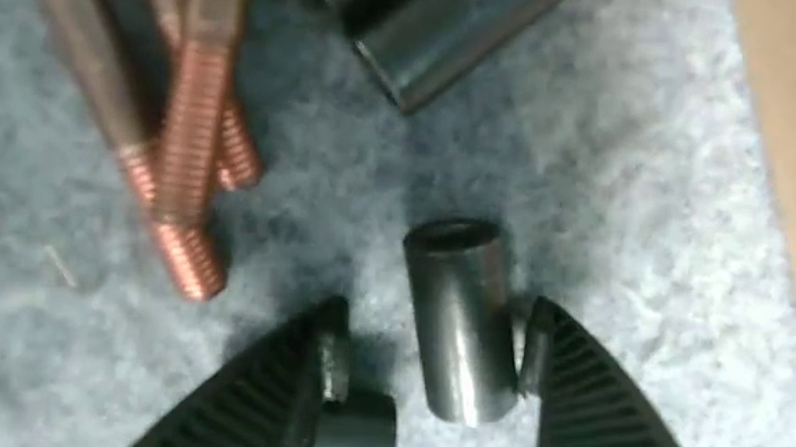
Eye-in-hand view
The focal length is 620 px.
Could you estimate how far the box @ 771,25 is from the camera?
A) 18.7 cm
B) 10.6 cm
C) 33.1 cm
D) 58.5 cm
B)

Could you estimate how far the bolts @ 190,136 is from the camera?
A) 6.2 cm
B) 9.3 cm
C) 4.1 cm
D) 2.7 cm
B)

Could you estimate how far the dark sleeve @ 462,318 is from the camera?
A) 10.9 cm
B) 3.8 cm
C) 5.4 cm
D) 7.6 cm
A)

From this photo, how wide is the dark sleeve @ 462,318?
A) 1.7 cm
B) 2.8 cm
A)

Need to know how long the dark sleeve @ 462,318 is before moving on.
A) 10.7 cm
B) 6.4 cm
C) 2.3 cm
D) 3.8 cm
D)

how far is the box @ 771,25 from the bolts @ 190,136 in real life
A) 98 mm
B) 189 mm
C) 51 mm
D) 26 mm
A)

